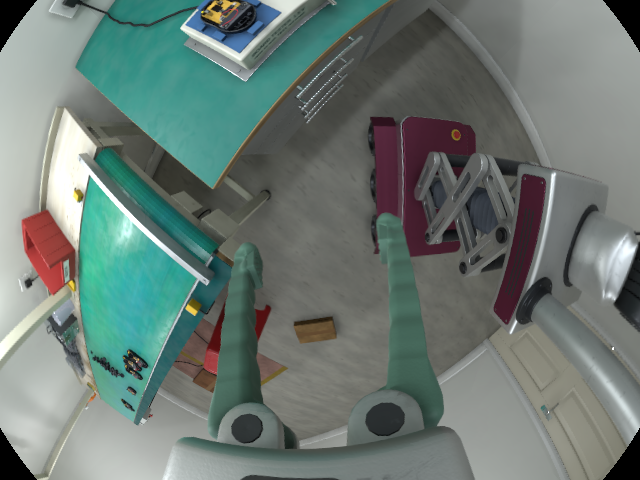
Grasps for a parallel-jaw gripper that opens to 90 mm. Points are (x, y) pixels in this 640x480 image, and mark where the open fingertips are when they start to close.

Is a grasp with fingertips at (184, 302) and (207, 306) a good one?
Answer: Yes

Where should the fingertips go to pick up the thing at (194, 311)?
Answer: [[182, 302], [209, 305]]

